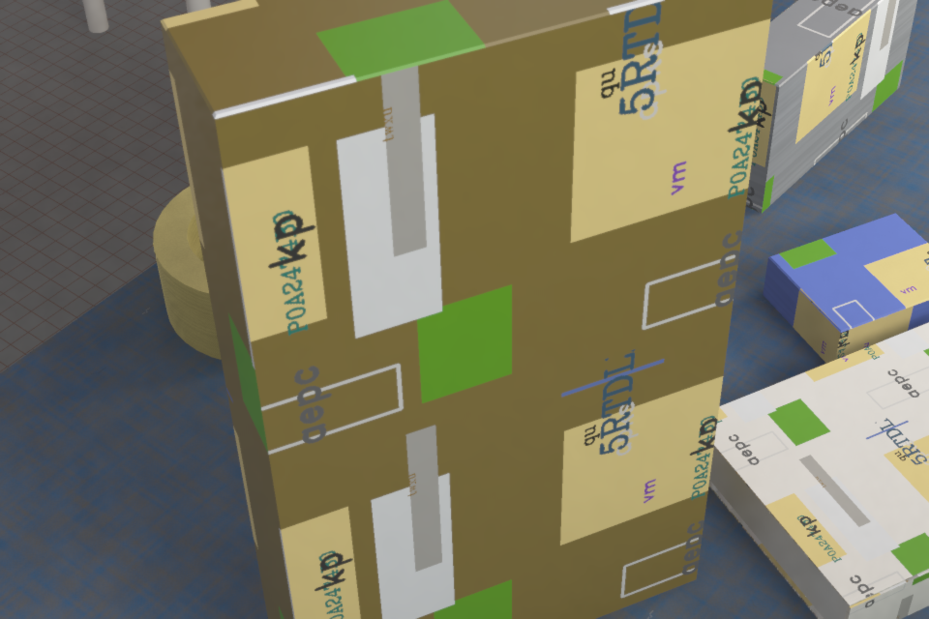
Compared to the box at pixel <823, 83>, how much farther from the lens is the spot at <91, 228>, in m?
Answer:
0.966 m
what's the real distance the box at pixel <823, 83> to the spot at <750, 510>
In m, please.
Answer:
0.289 m
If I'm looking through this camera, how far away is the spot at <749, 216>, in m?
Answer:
0.904 m
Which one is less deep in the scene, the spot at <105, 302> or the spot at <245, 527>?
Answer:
the spot at <245, 527>
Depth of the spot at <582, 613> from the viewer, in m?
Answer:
0.688 m
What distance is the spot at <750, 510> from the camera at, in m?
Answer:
0.724 m
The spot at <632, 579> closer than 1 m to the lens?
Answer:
yes
